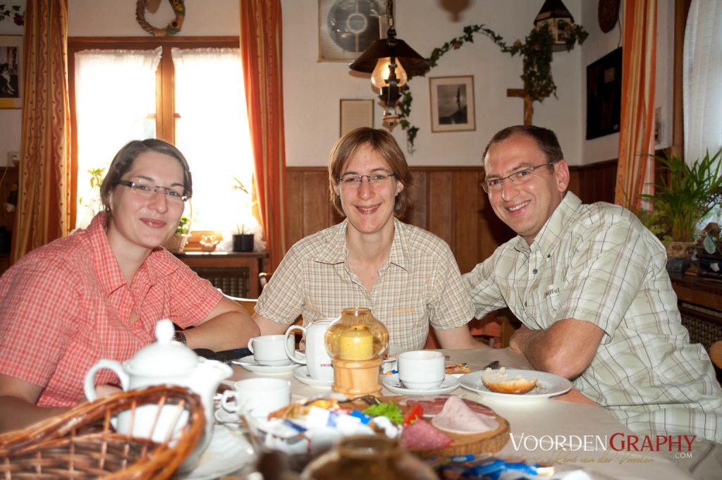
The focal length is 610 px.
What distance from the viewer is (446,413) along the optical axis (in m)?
1.11

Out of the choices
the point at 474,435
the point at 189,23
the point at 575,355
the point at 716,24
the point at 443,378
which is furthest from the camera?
the point at 189,23

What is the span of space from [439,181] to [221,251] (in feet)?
6.99

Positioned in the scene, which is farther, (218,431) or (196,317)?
(196,317)

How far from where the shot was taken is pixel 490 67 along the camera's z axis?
18.7ft

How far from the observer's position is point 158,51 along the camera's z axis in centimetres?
574

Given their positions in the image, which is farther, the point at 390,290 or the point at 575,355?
the point at 390,290

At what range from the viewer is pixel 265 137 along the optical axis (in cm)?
561

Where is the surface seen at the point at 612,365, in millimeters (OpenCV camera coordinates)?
(767, 383, 1867)

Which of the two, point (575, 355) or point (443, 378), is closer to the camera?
point (443, 378)

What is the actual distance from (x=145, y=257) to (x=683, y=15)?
12.4 ft

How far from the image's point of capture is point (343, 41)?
18.7ft

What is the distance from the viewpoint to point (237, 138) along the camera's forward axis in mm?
5828

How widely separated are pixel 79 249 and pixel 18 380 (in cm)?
38

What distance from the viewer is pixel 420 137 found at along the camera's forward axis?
227 inches

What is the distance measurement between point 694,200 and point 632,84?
1.16 m

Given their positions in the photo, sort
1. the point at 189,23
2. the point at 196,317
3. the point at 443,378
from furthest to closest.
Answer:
the point at 189,23, the point at 196,317, the point at 443,378

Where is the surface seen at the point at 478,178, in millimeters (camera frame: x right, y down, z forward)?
(1104, -577, 5754)

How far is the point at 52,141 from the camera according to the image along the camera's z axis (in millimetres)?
5578

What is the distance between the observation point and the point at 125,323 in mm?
1682

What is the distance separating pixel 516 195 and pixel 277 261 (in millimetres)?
3660

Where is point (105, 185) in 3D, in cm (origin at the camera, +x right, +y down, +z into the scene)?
(-72, -16, 173)

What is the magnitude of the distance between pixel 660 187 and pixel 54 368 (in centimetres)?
326
